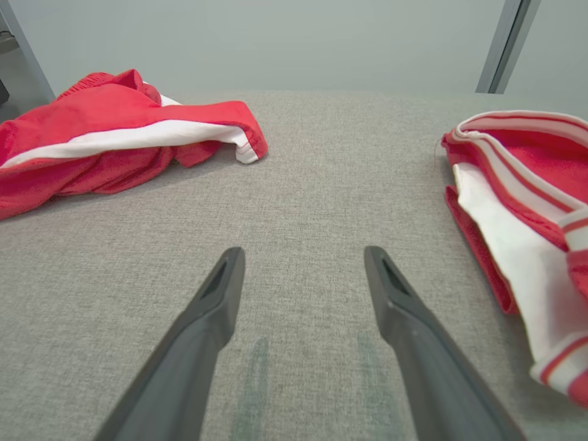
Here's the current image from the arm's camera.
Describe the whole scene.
A speckled grey surface fills most of the view, with a crumpled red-and-white cloth item at the upper left and another with stripes at the right edge. Two dark gripper fingers extend in from the bottom, with nothing between them. A pale, plain backdrop is visible behind the surface.
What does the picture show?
A gripper's two dark fingers reach over a grey surface with red-and-white fabric items lying on the left and right.
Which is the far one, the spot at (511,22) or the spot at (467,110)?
the spot at (511,22)
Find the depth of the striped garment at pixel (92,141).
0.199 m
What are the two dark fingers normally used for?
They are normally used for gripping and picking up objects.
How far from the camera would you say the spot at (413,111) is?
0.307 m
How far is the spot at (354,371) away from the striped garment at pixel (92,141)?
0.208 m
